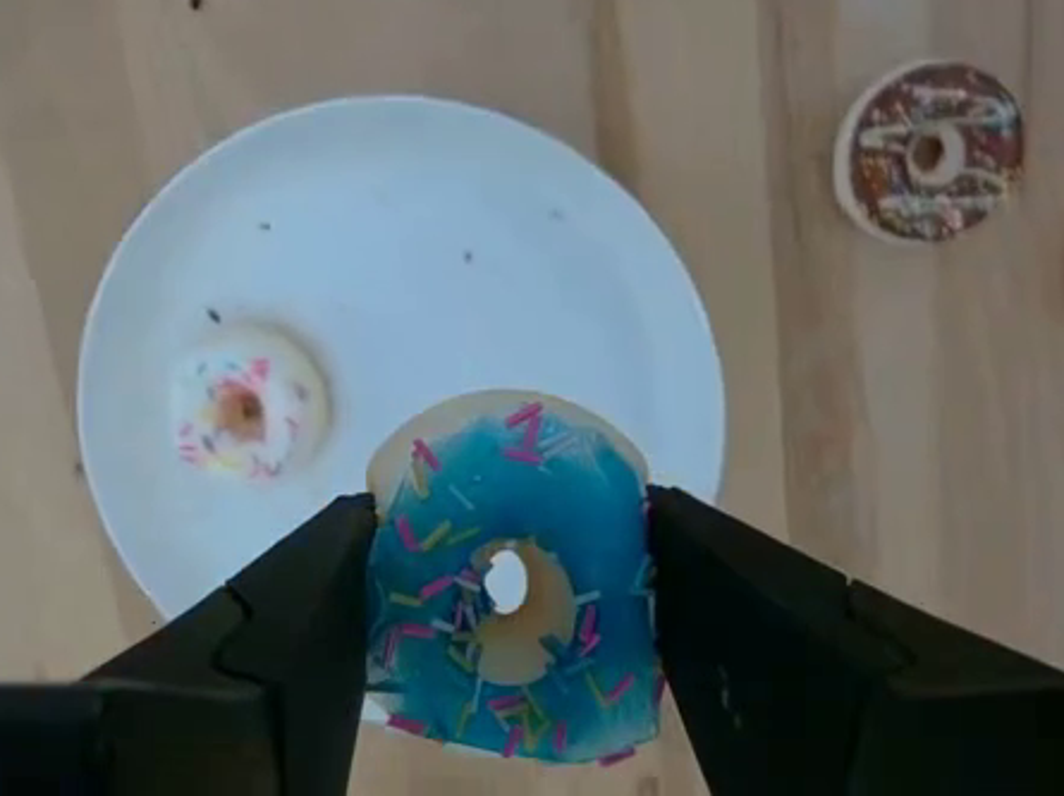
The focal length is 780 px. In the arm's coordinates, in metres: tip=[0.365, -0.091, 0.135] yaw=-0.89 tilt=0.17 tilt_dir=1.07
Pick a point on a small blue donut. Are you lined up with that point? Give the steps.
Small blue donut: pixel (522, 484)
Going straight down, the gripper lands at: (500, 509)
Gap right in the image ≈ 0.002 m
Gap up in the image ≈ 0.010 m
Image right, in the arm's axes = (cos(yaw), sin(yaw)) = (cos(-0.89), sin(-0.89)) = (0.629, -0.777)
Image up, in the arm's axes = (-sin(yaw), cos(yaw)) = (0.777, 0.629)
Move = gap right × image right + gap up × image up = 0.002 × (0.629, -0.777) + 0.010 × (0.777, 0.629) = (0.009, 0.005) m
Target = tip + move = (0.365, -0.091) + (0.009, 0.005) = (0.374, -0.086) m
Length of the move = √(0.009² + 0.005²) = 0.010 m
Lined up (within 0.02 m)? 0.010 < 0.02, so yes
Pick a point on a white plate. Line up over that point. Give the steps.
White plate: pixel (388, 223)
Going straight down, the gripper lands at: (500, 509)
Gap right in the image ≈ -0.032 m
Gap up in the image ≈ 0.040 m
Image right, in the arm's axes = (cos(yaw), sin(yaw)) = (cos(-0.89), sin(-0.89)) = (0.629, -0.777)
Image up, in the arm's axes = (-sin(yaw), cos(yaw)) = (0.777, 0.629)
Move = gap right × image right + gap up × image up = -0.032 × (0.629, -0.777) + 0.040 × (0.777, 0.629) = (0.011, 0.050) m
Target = tip + move = (0.365, -0.091) + (0.011, 0.050) = (0.376, -0.041) m
Length of the move = √(0.011² + 0.050²) = 0.051 m
Already lined up (within 0.02 m)? 0.051 ≥ 0.02, so no
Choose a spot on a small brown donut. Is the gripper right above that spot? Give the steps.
Small brown donut: pixel (931, 135)
Going straight down, the gripper lands at: (500, 509)
Gap right in the image ≈ 0.116 m
Gap up in the image ≈ 0.063 m
Image right, in the arm's axes = (cos(yaw), sin(yaw)) = (cos(-0.89), sin(-0.89)) = (0.629, -0.777)
Image up, in the arm's axes = (-sin(yaw), cos(yaw)) = (0.777, 0.629)
Move = gap right × image right + gap up × image up = 0.116 × (0.629, -0.777) + 0.063 × (0.777, 0.629) = (0.122, -0.051) m
Target = tip + move = (0.365, -0.091) + (0.122, -0.051) = (0.487, -0.142) m
Length of the move = √(0.122² + (-0.051)²) = 0.132 m
Lined up (within 0.02 m)? 0.132 ≥ 0.02, so no
